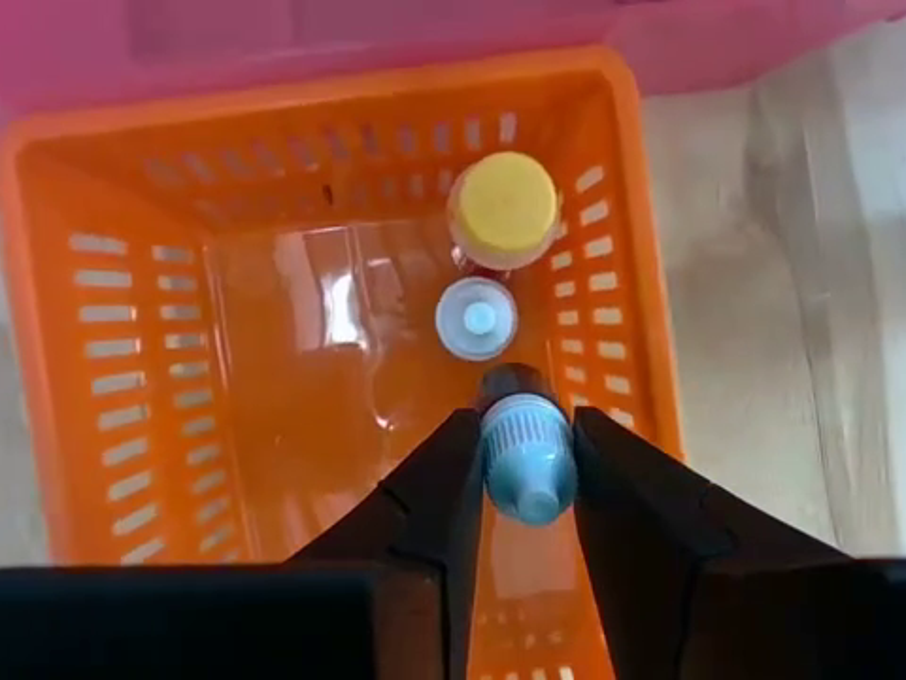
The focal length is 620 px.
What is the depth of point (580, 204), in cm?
12.6
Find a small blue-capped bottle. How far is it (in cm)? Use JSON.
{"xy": [527, 463], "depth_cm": 9.3}
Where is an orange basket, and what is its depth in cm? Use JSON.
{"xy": [68, 378], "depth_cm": 11.0}
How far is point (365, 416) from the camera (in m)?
0.163
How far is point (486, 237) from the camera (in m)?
0.099
